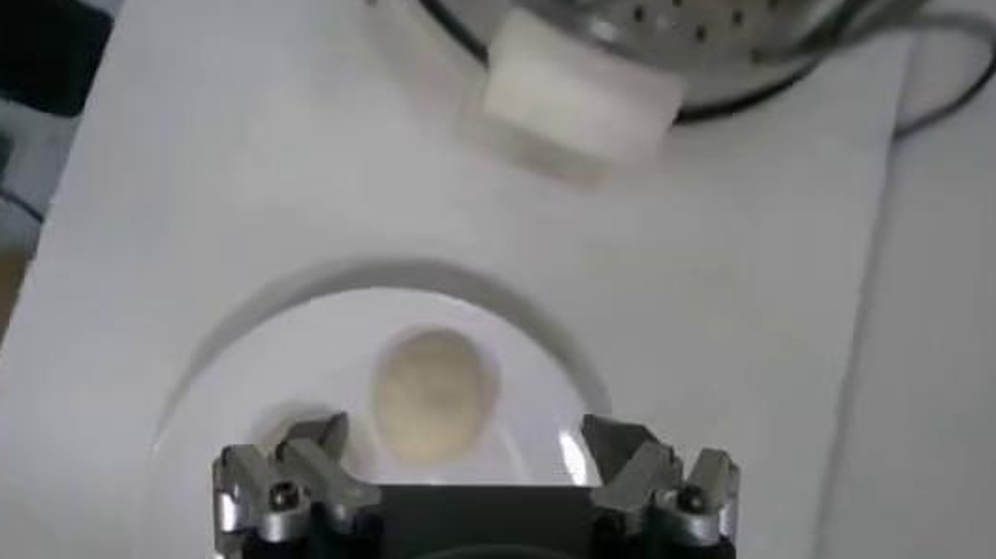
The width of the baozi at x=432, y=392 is 7.9 centimeters.
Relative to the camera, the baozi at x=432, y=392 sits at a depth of 39.8 centimeters.
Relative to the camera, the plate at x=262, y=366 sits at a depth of 38.3 centimeters.
